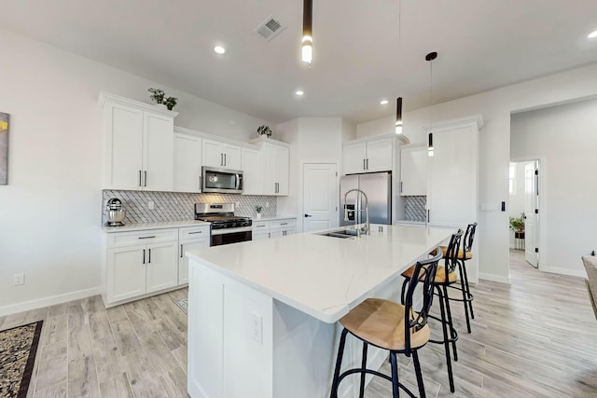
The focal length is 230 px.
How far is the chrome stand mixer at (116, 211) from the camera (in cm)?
287.7
